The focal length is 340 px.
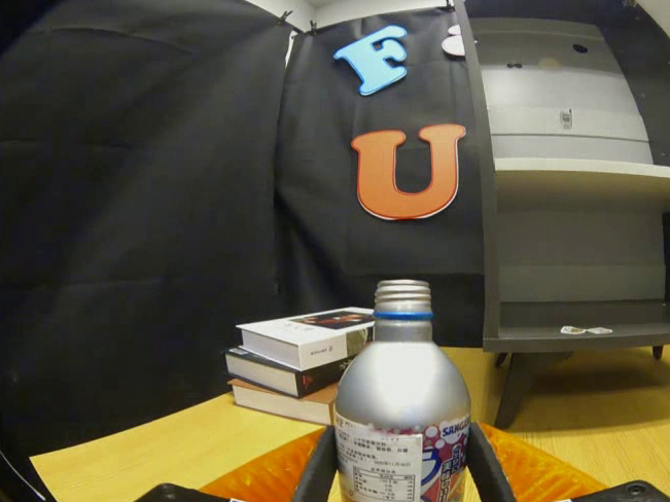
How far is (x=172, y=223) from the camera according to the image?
2.475ft

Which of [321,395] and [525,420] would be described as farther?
[321,395]

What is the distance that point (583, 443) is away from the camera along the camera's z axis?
8.20 inches

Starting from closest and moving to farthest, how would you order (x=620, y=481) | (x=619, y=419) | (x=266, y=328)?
(x=620, y=481), (x=619, y=419), (x=266, y=328)

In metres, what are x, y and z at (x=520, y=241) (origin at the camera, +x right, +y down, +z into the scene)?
(0.305, -0.025, 0.486)

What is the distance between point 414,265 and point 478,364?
29.7cm

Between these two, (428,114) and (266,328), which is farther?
(428,114)

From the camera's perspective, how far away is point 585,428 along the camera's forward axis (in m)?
0.235

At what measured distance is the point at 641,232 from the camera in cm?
38.0

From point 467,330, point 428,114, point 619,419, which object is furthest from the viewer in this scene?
point 428,114

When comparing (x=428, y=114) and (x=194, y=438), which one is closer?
(x=194, y=438)

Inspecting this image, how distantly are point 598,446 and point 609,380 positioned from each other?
0.209 meters

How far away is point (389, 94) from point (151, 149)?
26.68 inches

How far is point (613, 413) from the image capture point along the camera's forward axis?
0.243 m

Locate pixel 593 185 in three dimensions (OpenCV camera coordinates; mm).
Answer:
(283, -96, 282)

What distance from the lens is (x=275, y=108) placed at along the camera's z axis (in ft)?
3.138

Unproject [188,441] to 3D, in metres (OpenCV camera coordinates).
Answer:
(-0.197, 0.249, 0.312)

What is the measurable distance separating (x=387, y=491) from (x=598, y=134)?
0.672 m

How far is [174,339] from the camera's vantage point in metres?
0.723

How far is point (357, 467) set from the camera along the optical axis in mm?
106

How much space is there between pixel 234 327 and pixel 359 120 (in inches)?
28.40

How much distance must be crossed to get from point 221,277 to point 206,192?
0.249 meters

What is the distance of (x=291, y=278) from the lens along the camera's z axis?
2.989ft
